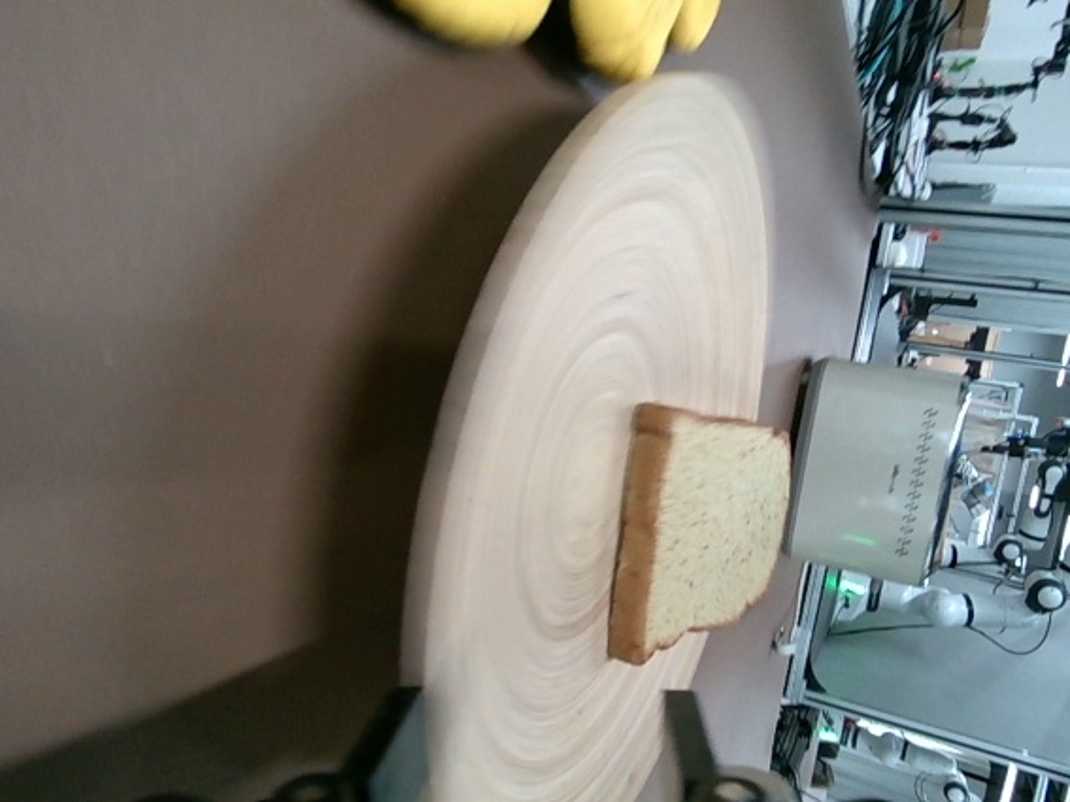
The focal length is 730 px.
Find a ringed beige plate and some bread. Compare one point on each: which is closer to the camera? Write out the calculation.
Ringed beige plate: at (625, 295), depth ≈ 26.3 cm
Bread: at (708, 478), depth ≈ 33.5 cm
Depths: 26.3 < 33.5
Closer to the camera: ringed beige plate
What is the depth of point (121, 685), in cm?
13.5
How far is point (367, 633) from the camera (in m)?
0.196
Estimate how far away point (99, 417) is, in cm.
12.2
